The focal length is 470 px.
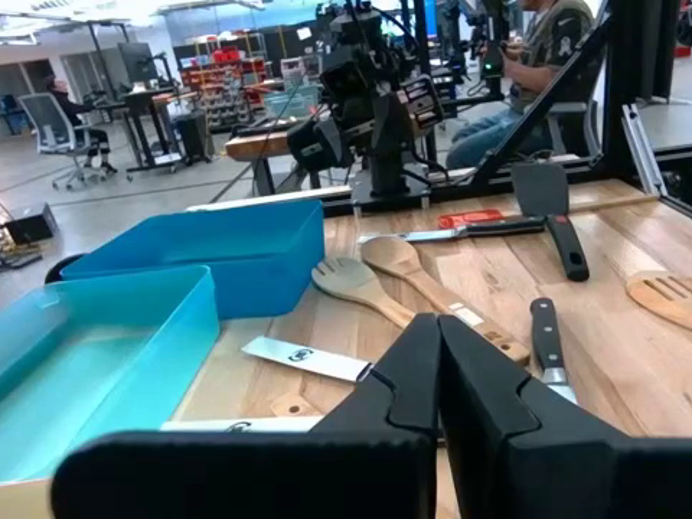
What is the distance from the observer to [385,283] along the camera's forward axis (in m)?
0.520

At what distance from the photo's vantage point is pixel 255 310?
505mm

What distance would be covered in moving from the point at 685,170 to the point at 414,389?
0.841 metres

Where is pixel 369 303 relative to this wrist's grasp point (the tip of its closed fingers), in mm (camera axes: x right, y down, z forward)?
(4, 25, 368)

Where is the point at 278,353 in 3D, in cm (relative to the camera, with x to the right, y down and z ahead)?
(-5.7, 8.1, 40.9)

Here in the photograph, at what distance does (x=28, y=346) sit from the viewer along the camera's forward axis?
47.7 centimetres

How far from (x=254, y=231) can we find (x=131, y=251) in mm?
178

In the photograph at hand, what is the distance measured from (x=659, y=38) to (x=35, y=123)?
4.949 meters

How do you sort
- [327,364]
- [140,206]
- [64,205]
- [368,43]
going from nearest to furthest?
[327,364]
[368,43]
[140,206]
[64,205]

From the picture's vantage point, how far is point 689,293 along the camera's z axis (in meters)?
0.384

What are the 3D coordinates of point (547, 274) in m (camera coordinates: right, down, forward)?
(0.213, 0.016, 0.475)

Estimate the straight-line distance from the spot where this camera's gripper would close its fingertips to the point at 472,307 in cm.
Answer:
34.0

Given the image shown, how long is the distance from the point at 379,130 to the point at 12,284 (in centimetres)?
339.6

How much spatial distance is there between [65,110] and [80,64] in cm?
46.7

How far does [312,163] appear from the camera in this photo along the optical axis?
1.928 feet

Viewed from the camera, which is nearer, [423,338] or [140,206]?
[423,338]

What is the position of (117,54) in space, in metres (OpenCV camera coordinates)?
(-2.004, -1.815, 4.336)

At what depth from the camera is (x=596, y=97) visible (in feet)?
2.371

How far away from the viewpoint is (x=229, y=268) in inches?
19.10

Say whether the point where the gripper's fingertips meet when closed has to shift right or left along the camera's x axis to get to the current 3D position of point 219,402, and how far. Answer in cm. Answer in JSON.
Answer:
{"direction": "left", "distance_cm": 11.8}

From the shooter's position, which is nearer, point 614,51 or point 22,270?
point 614,51

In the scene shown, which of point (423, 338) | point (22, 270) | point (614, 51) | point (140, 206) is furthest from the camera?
point (140, 206)

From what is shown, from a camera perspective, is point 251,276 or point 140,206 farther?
point 140,206

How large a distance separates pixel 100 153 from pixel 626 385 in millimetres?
4964

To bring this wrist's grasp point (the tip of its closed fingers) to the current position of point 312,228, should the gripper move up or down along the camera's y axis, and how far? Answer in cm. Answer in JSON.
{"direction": "up", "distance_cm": 5.8}

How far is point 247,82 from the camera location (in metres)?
4.165

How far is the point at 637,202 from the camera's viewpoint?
610mm
